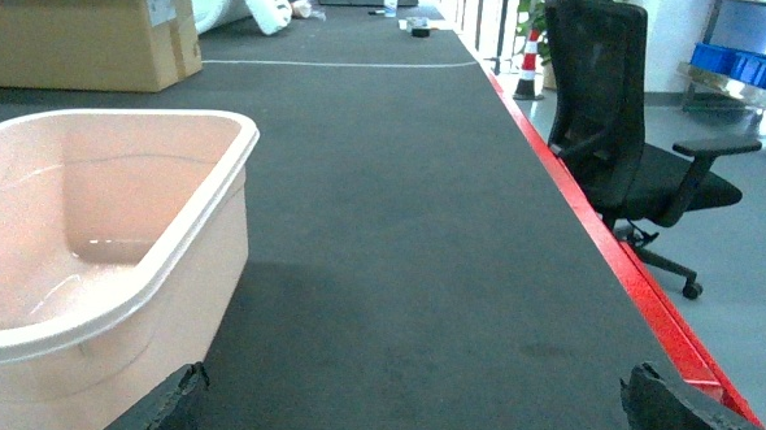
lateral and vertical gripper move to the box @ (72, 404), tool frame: left by 16 cm, down by 12 cm
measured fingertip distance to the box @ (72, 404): 22 cm
